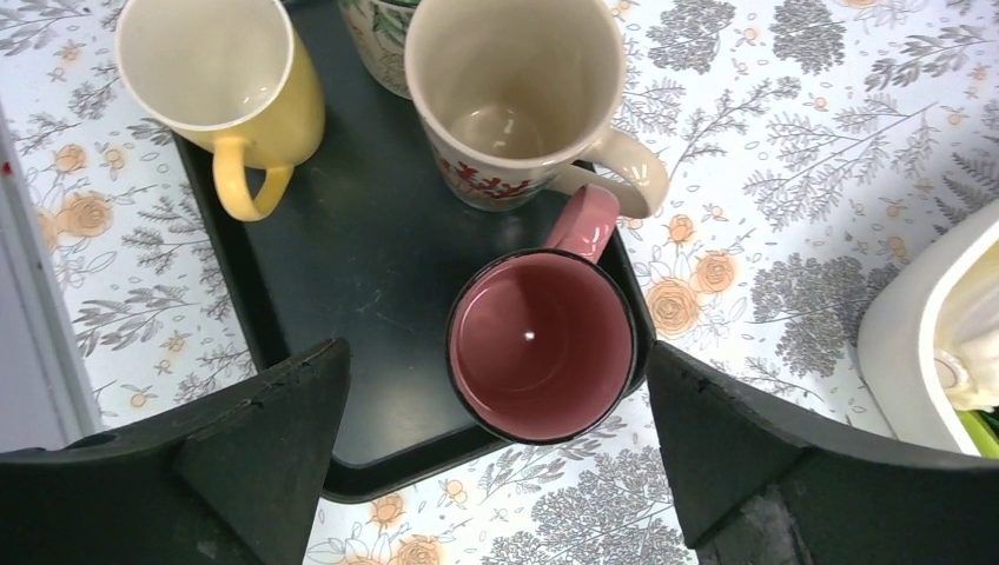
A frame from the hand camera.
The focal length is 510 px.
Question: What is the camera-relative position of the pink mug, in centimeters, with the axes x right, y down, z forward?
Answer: 2.7, 2.3, 33.3

